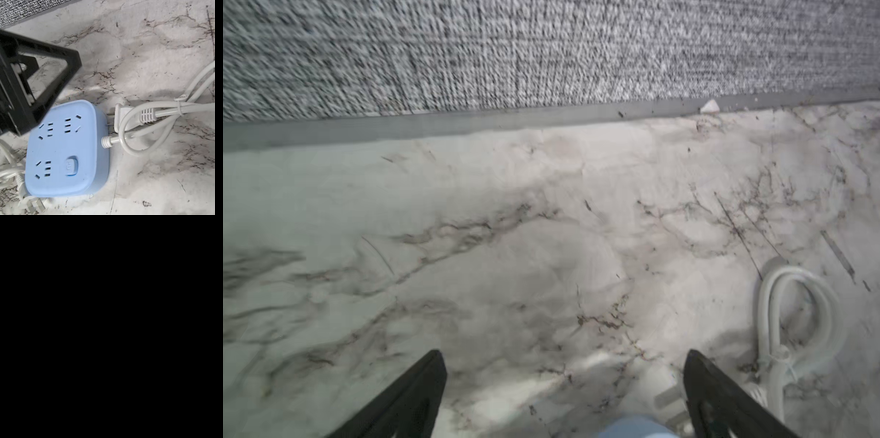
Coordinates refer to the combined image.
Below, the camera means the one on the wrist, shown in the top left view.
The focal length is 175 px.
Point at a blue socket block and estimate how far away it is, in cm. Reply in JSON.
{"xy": [68, 149], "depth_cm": 18.5}
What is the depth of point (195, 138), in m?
0.170
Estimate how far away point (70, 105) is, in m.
0.197
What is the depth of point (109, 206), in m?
0.186
